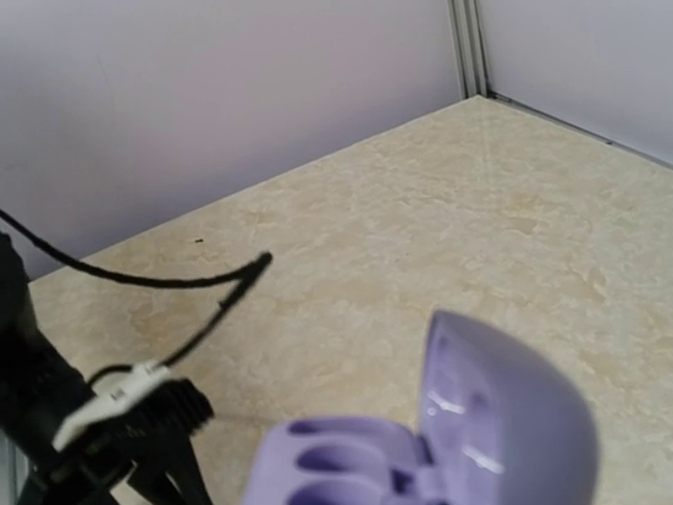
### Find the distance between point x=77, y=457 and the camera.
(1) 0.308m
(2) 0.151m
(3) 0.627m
(1) 0.308m

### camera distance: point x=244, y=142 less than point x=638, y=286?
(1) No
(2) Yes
(1) No

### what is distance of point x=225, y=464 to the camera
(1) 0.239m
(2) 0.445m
(2) 0.445m

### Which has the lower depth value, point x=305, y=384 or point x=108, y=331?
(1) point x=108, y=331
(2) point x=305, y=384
(2) point x=305, y=384

